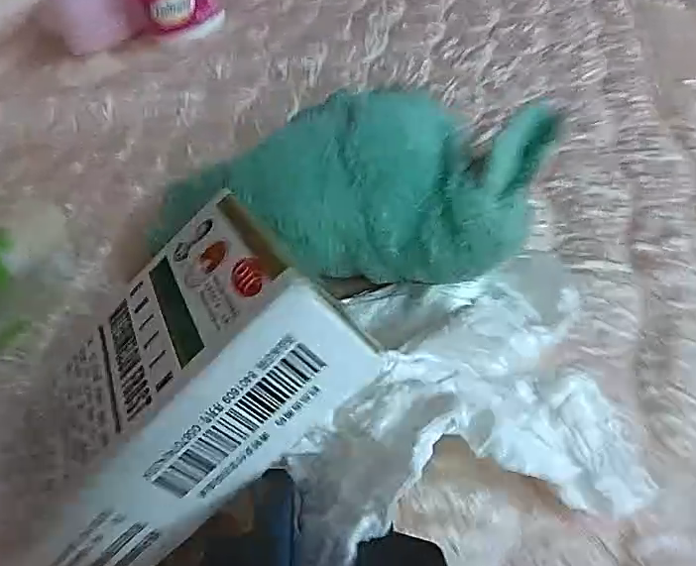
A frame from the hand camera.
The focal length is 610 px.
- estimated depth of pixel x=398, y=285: 160 mm
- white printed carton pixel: x=193, y=414
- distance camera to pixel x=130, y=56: 369 mm
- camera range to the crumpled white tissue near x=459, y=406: 133 mm
